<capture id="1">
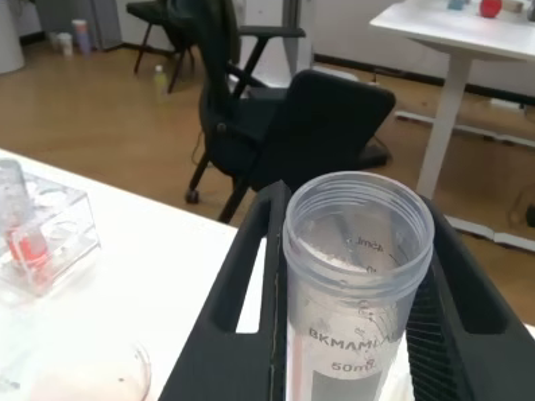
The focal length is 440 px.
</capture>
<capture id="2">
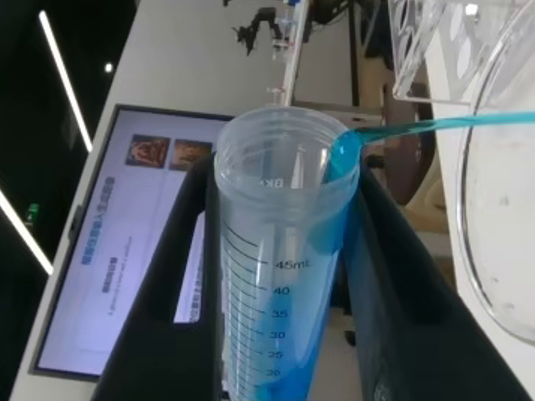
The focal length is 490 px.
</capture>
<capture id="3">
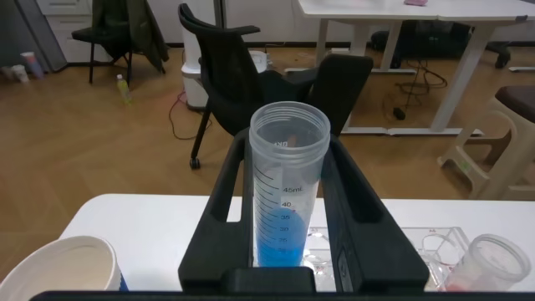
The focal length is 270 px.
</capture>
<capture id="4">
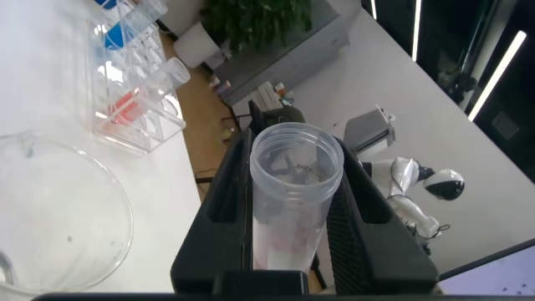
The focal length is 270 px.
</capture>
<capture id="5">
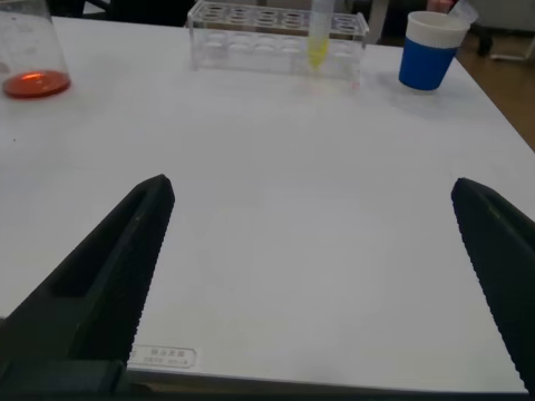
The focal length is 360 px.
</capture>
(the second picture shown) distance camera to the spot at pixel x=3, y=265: 4.87 m
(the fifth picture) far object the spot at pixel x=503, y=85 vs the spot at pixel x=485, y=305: The spot at pixel x=503, y=85
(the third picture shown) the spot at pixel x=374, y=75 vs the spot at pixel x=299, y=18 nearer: The spot at pixel x=374, y=75
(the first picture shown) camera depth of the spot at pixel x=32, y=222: 0.41 m
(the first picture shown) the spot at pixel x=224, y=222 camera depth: 1.18 m
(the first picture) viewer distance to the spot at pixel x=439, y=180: 1.97 m
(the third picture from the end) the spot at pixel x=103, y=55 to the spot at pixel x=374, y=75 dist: 2.47 m
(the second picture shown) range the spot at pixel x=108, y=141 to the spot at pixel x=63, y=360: 1.49 m
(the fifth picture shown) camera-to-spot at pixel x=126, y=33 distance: 0.62 m
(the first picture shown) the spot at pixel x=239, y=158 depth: 1.12 m
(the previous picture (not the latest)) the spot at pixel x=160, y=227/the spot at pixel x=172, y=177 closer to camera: The spot at pixel x=160, y=227
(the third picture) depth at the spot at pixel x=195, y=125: 1.77 m
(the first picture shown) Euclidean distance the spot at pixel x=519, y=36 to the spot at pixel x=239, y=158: 0.97 m
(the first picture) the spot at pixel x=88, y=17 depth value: 3.10 m
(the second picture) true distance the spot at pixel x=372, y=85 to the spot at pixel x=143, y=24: 2.12 m
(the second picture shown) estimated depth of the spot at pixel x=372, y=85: 3.79 m
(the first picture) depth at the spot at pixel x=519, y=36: 1.32 m
